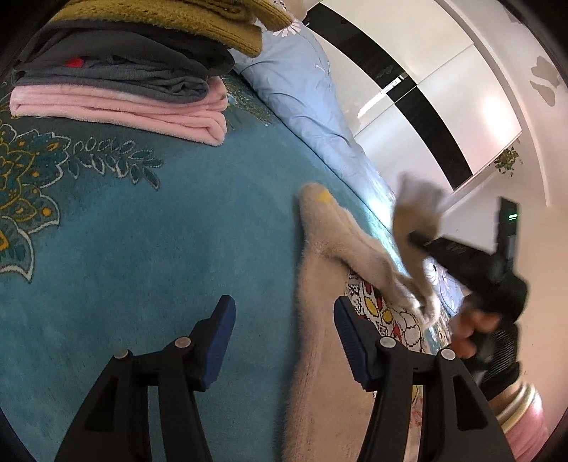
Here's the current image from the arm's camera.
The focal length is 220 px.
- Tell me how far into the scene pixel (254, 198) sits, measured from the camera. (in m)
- 0.245m.
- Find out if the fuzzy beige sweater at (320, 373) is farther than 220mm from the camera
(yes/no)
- No.
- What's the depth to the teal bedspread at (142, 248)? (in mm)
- 121mm.
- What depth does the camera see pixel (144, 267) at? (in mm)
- 116mm.
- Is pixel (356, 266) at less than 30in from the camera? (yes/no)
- Yes.
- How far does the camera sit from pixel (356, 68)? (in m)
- 1.210m.
